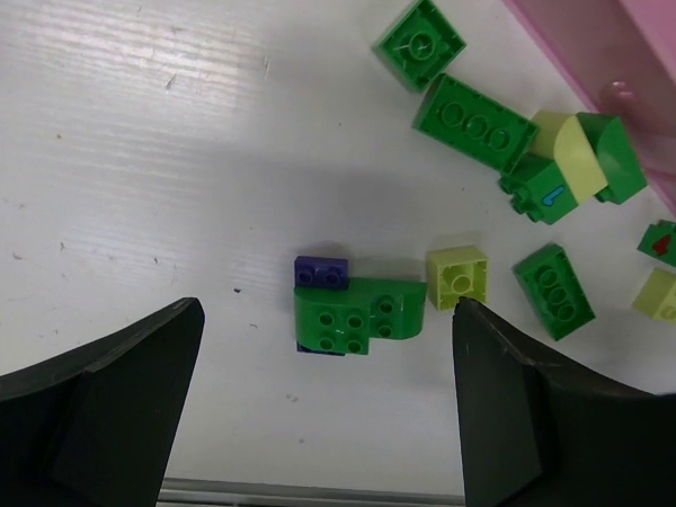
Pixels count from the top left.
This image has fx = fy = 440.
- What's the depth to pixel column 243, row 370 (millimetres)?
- Around 293mm
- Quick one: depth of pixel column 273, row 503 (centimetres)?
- Around 34.2cm
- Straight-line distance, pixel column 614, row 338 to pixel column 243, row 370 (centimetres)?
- Around 27.0cm
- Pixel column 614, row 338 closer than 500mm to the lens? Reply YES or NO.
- YES
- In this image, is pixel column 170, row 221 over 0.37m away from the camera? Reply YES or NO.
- NO
